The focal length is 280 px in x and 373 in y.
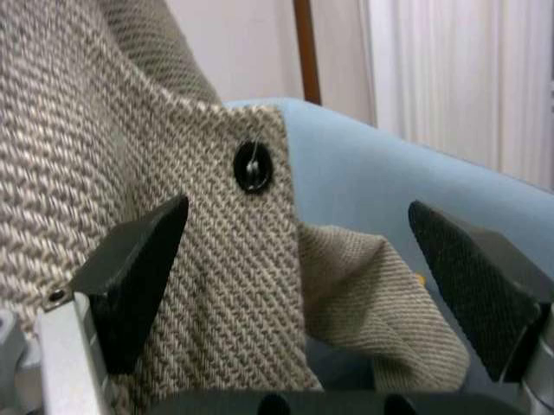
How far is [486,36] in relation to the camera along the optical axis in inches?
30.47

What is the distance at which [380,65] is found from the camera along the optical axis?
1044 mm

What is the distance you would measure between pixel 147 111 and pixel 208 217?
5.1cm

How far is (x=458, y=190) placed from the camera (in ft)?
1.377

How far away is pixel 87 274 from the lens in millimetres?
79

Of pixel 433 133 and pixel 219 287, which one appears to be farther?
pixel 433 133

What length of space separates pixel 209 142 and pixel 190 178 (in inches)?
0.66

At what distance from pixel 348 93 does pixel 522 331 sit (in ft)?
3.620

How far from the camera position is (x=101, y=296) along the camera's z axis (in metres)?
0.073

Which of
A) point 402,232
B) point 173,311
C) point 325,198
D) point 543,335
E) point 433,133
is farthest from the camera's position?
point 433,133

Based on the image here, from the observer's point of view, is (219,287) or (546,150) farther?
(546,150)

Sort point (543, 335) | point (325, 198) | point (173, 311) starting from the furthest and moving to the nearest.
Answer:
point (325, 198), point (173, 311), point (543, 335)

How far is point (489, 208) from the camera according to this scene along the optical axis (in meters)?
0.389

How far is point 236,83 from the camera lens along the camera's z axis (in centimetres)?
81.2

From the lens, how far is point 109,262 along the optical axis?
0.272ft

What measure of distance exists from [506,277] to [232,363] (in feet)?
0.355

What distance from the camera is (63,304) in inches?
2.79

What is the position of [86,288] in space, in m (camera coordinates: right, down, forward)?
(-0.050, 0.016, 0.075)

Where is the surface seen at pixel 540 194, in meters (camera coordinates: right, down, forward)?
(0.340, -0.014, 0.354)

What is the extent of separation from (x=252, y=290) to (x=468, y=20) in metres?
0.981

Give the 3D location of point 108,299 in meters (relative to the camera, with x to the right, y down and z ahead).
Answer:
(-0.043, 0.018, 0.073)

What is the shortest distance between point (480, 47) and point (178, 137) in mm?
966

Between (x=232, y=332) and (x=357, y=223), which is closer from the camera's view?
(x=232, y=332)
